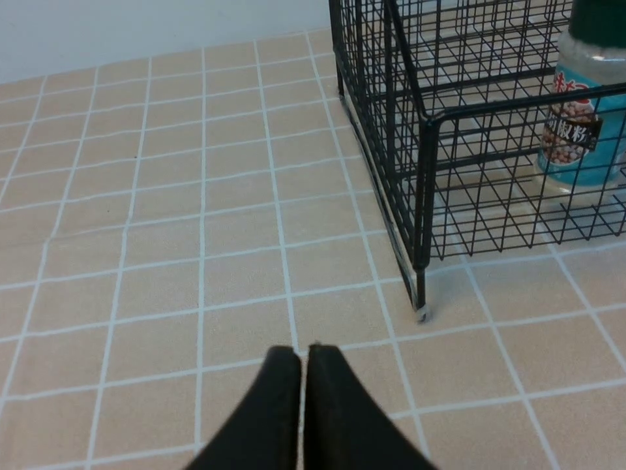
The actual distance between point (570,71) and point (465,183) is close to one hundred thirteen millimetres.
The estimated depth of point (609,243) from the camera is three hundred twenty-four millimetres.
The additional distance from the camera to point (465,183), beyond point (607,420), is one hundred nineteen millimetres.
